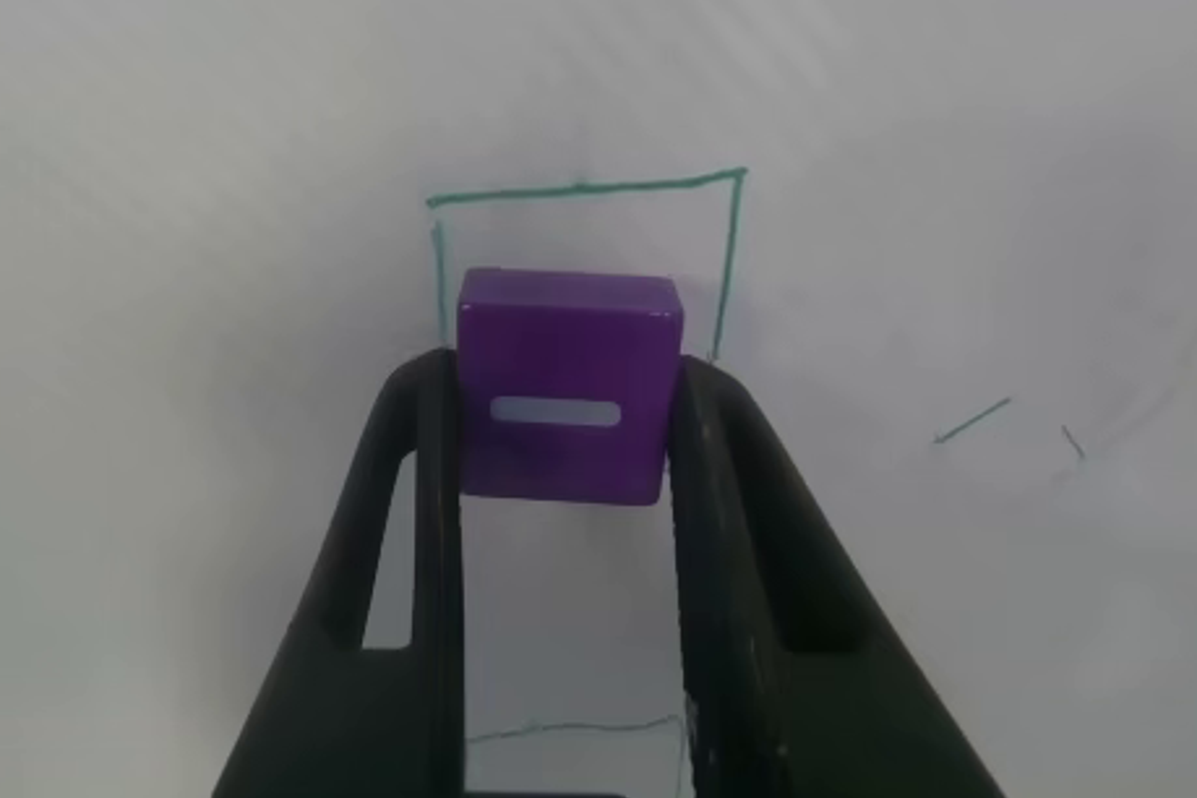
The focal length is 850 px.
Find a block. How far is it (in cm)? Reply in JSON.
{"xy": [567, 361], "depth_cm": 11.3}
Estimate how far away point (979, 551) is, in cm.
15.4
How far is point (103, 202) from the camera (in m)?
0.13
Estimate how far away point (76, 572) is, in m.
0.16
